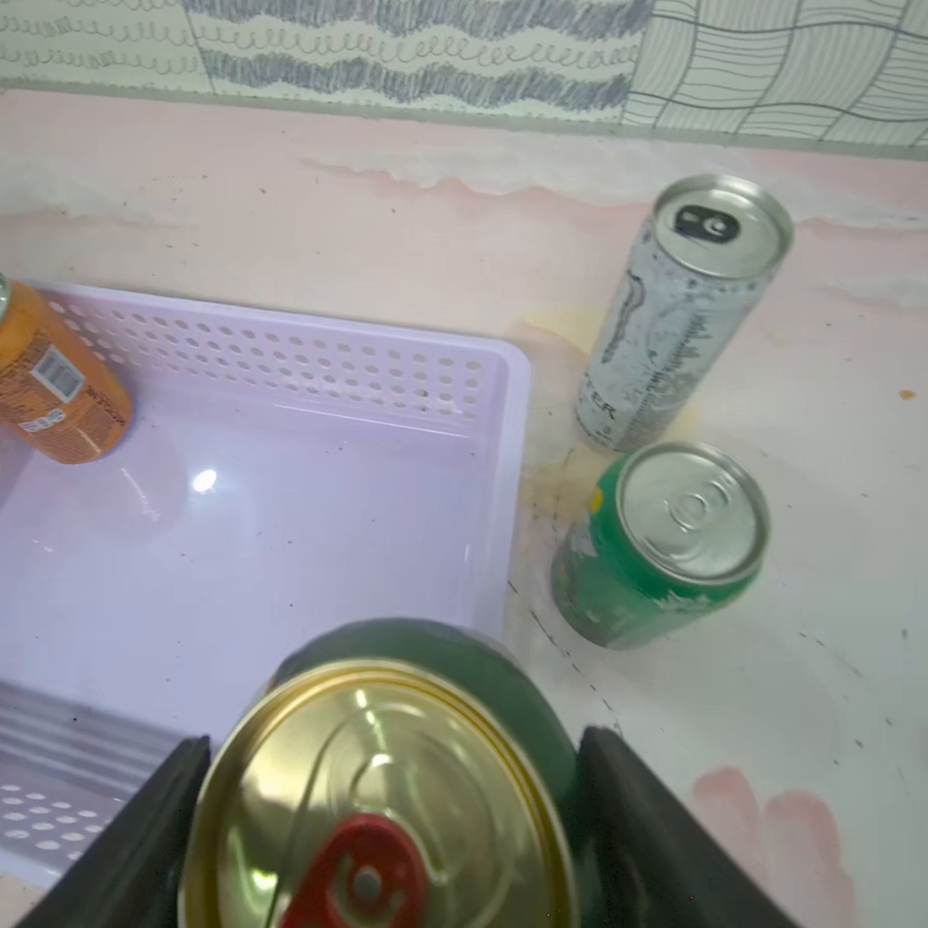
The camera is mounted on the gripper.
Prompt: how wide the silver-white can at (717, 230) is?
[A] 16.9 centimetres
[B] 5.1 centimetres
[C] 30.7 centimetres
[D] 9.3 centimetres
Response: B

Prompt: How far into the scene is the bright green can at (659, 558), counting from the camera?
[A] 19.4 centimetres
[B] 10.8 centimetres
Response: A

Prompt: Any idea how far the bright green can at (659, 558) is from the silver-white can at (717, 230)?
[A] 8.5 centimetres
[B] 12.8 centimetres
Response: B

